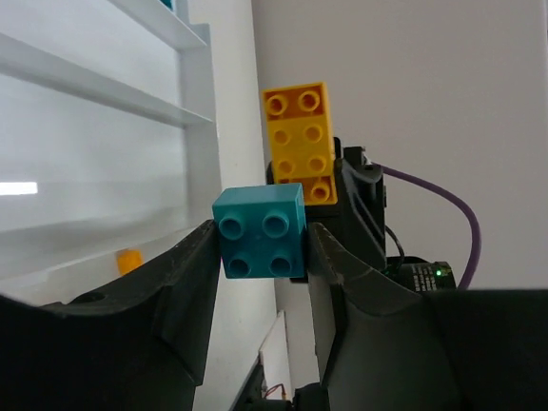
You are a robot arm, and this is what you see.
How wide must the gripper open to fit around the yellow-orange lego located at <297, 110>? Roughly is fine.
31 millimetres.

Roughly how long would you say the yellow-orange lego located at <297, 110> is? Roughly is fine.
62 millimetres.

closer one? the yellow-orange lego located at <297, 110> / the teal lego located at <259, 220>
The teal lego.

